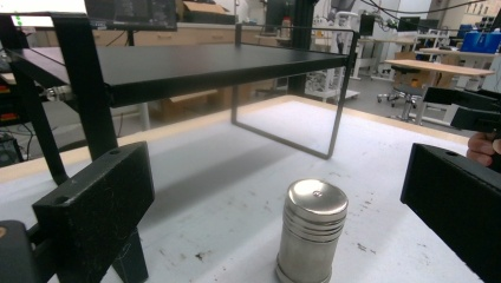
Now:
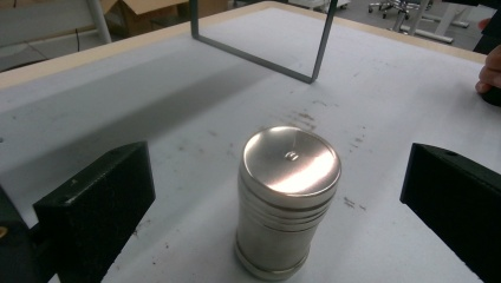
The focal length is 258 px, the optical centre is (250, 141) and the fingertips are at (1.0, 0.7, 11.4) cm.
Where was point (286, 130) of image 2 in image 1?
[314, 181]
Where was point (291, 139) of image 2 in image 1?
[317, 186]
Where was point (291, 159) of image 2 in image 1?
[317, 196]
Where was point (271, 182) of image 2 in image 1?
[307, 206]
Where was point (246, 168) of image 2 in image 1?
[291, 199]
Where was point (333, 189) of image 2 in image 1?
[345, 212]
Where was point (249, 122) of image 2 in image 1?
[280, 186]
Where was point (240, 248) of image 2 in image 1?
[281, 268]
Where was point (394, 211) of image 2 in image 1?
[398, 255]
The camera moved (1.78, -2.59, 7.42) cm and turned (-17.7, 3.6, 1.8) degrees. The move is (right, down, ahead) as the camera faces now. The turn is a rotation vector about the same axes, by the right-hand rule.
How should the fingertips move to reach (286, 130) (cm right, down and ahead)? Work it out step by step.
Same point in image 1: (314, 181)
Lens distortion: small
Corrected for the turn = (314, 181) rotated by (17.7, -3.6, -1.8) degrees = (297, 99)
Shift in y = 99 − 130 = -31 px
Pixels from centre = 99 − 141 = -42 px
Depth = (focal length × move down − pixels from centre × move ahead) ÷ shift = (258 × (-2.59) − (-42) × 7.42) ÷ (-31) = (-668.22 − (-311.64)) ÷ (-31) = -356.58 ÷ (-31) = 11.5 cm
Right of the camera = (x − centre x) × depth ÷ focal length = (286 − 250) × 11.5 ÷ 258 = 1.6 cm
Down from the camera = (y − centre y) × depth ÷ focal length = (130 − 141) × 11.5 ÷ 258 = -0.5 cm
From the fingertips = (right, down, depth) − fingertips = (1.6, -0.5, 11.5) − (1.0, 0.7, 11.4) = (0.6, -1.2, 0.1) cm
Between the fingers? maybe
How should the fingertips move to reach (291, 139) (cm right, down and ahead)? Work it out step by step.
Same point in image 1: (317, 186)
Lens distortion: small
Corrected for the turn = (317, 186) rotated by (17.7, -3.6, -1.8) degrees = (300, 104)
Shift in y = 104 − 139 = -35 px
Pixels from centre = 104 − 141 = -37 px
Depth = (focal length × move down − pixels from centre × move ahead) ÷ shift = (258 × (-2.59) − (-37) × 7.42) ÷ (-35) = (-668.22 − (-274.54)) ÷ (-35) = -393.68 ÷ (-35) = 11.2 cm
Right of the camera = (x − centre x) × depth ÷ focal length = (291 − 250) × 11.2 ÷ 258 = 1.8 cm
Down from the camera = (y − centre y) × depth ÷ focal length = (139 − 141) × 11.2 ÷ 258 = -0.1 cm
From the fingertips = (right, down, depth) − fingertips = (1.8, -0.1, 11.2) − (1.0, 0.7, 11.4) = (0.8, -0.8, -0.2) cm
Between the fingers? yes
